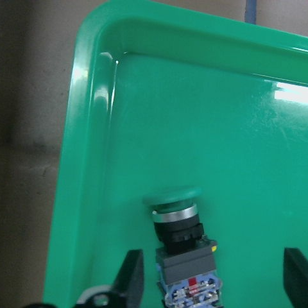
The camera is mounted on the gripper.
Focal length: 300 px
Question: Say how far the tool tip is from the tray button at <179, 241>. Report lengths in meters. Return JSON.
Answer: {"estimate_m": 0.033}

